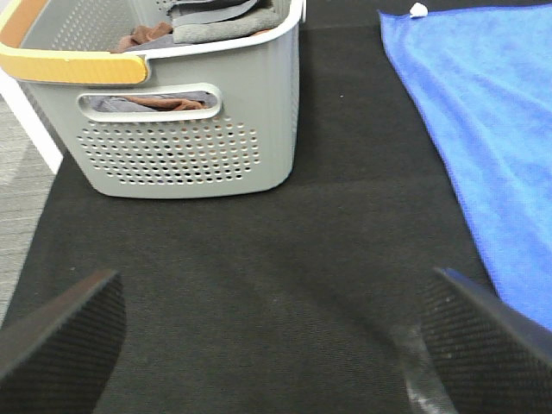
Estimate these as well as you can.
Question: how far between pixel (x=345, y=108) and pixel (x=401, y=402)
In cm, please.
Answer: ~35.5 cm.

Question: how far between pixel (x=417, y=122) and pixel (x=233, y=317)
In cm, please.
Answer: ~32.9 cm.

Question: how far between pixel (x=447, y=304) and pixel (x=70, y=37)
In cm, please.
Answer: ~50.1 cm.

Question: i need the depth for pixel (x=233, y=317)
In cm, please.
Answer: ~38.1 cm.

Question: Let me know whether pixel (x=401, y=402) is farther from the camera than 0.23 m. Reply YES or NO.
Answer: YES.

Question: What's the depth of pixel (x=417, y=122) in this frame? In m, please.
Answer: ~0.533 m.

